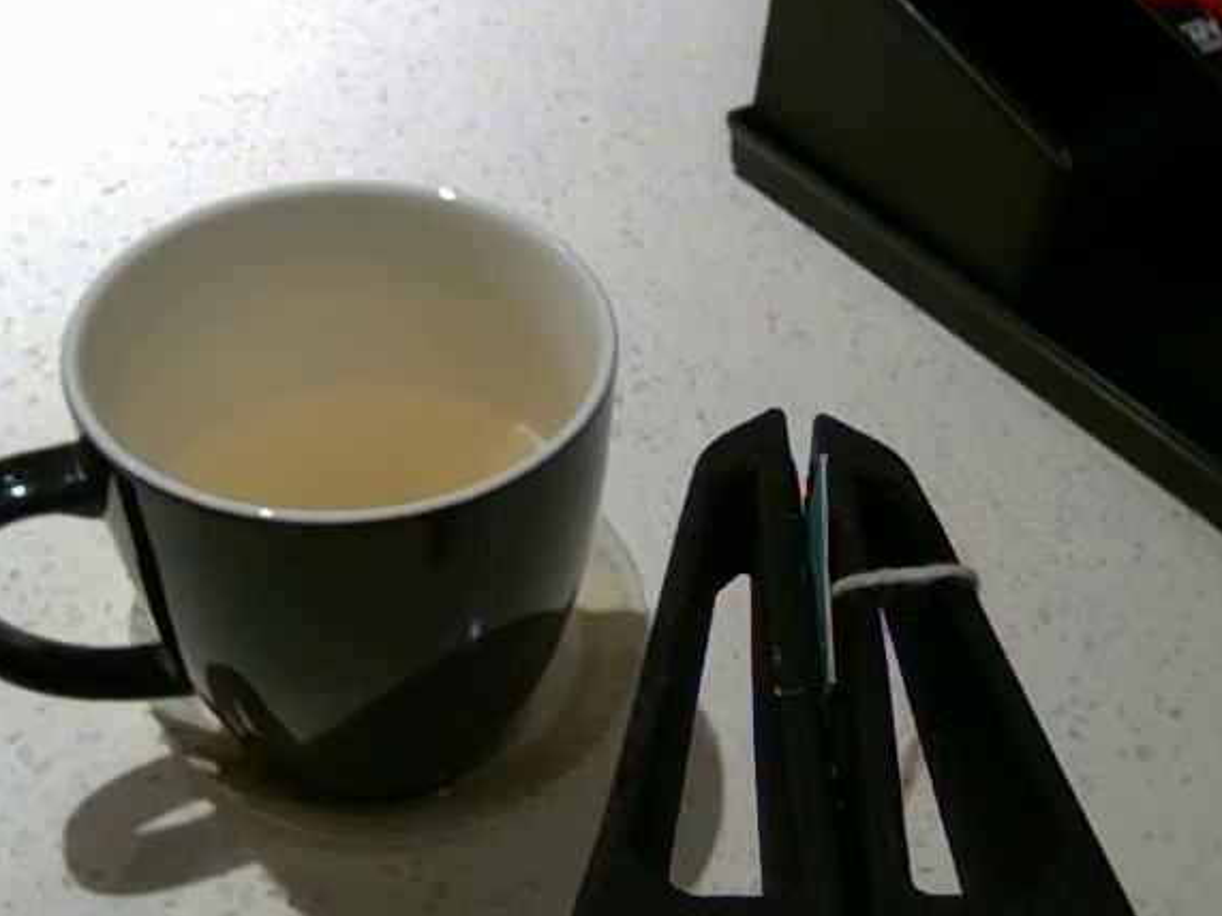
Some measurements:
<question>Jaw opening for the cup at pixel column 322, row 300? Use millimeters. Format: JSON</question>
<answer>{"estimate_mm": 92}</answer>
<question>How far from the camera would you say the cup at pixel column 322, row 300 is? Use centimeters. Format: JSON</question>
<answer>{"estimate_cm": 26.8}</answer>
